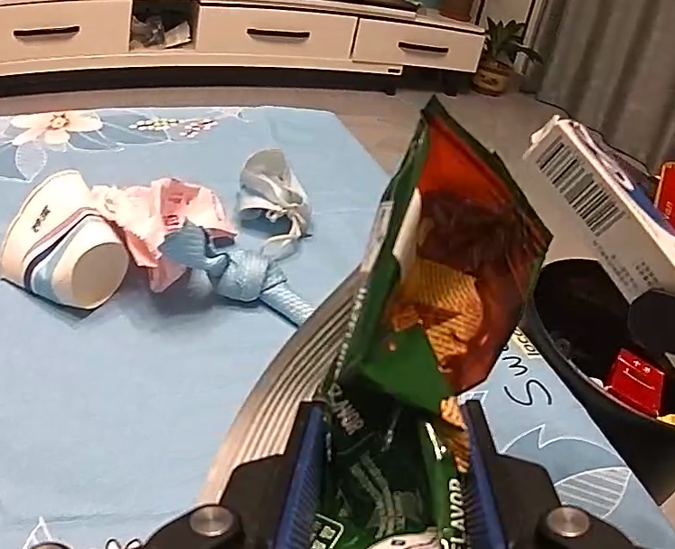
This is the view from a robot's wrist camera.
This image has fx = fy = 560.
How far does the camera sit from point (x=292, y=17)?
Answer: I'd estimate 1863 mm.
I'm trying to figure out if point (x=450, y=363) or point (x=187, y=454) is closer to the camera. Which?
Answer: Point (x=450, y=363) is the nearer one.
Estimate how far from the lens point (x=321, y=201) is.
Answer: I'd say 513 mm.
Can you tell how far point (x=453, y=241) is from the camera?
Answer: I'd estimate 114 mm.
